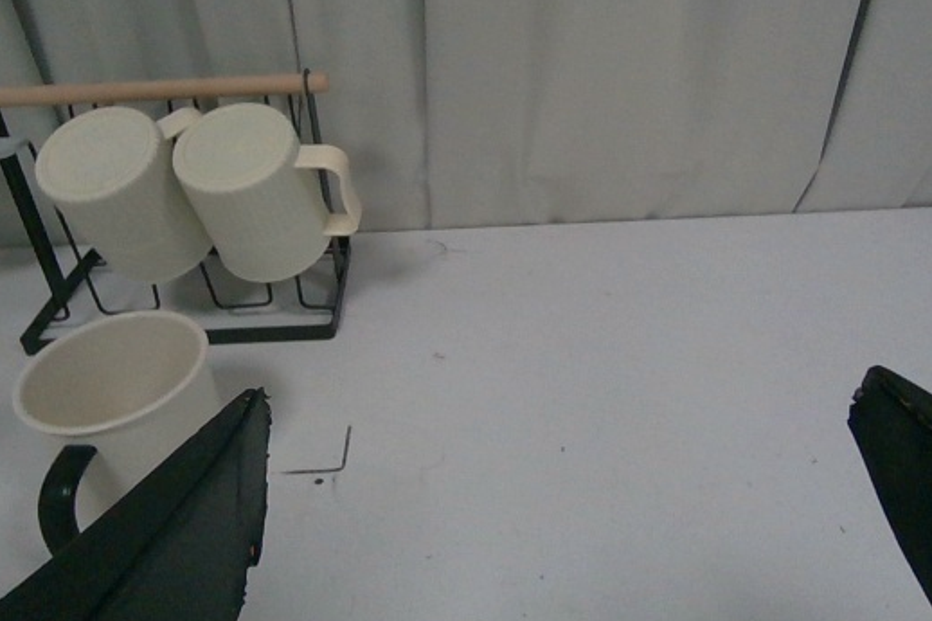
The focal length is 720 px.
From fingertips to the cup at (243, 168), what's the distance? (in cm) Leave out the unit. 36.4
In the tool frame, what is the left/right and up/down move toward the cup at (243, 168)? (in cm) left by 14.7, down by 11.2
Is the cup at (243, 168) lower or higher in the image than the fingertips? higher
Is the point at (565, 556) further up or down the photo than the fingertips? down
